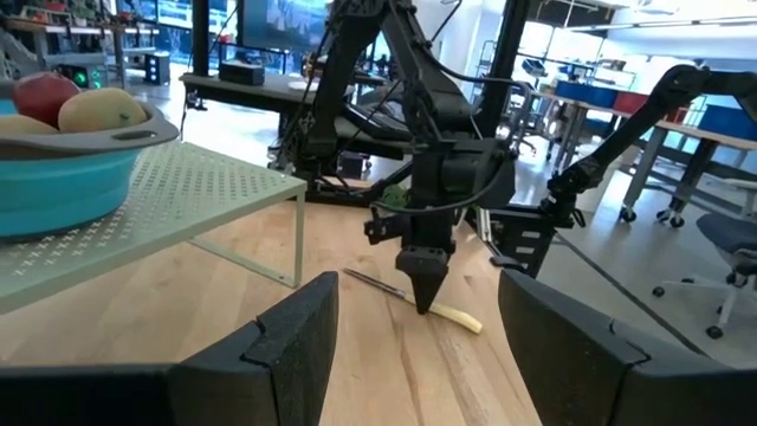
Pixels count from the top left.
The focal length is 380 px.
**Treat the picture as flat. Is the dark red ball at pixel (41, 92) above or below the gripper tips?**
above

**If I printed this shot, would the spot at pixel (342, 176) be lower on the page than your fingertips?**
no

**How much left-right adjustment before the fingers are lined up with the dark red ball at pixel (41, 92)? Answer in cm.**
28.5 cm left

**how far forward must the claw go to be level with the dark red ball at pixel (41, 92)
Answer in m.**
0.224 m

